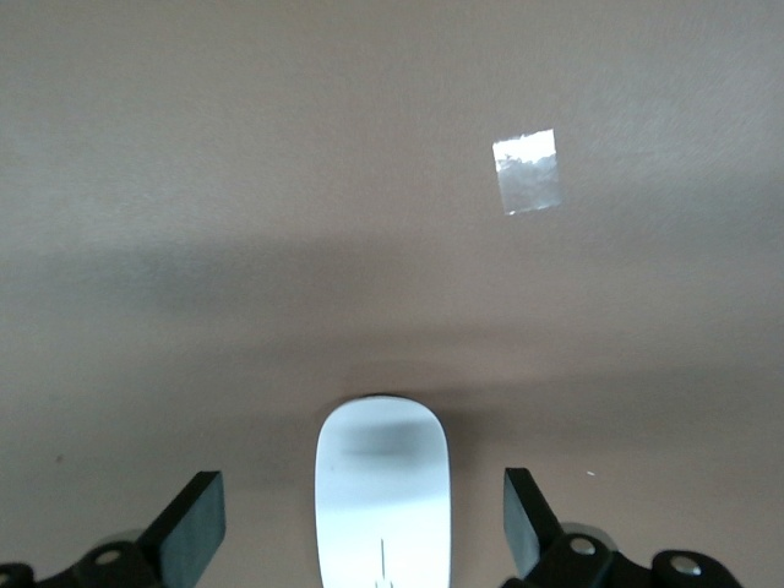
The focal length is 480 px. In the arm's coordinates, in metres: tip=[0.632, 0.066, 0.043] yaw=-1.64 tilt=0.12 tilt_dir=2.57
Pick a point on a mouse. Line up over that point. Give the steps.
Mouse: at (382, 490)
Going straight down, the gripper lands at: (377, 424)
Gap right in the picture ≈ 0.002 m
Gap up in the picture ≈ -0.029 m
Picture right, in the arm's axes = (cos(yaw), sin(yaw)) = (cos(-1.64), sin(-1.64)) = (-0.069, -0.998)
Picture up, in the arm's axes = (-sin(yaw), cos(yaw)) = (0.998, -0.069)
Move = gap right × picture right + gap up × picture up = 0.002 × (-0.069, -0.998) + (-0.029) × (0.998, -0.069) = (-0.029, 0.000) m
Goal = tip + move = (0.632, 0.066) + (-0.029, 0.000) = (0.603, 0.066) m
Distance to move = √((-0.029)² + 0.000²) = 0.029 m
Lined up already (within 0.02 m)? 0.029 ≥ 0.02, so no
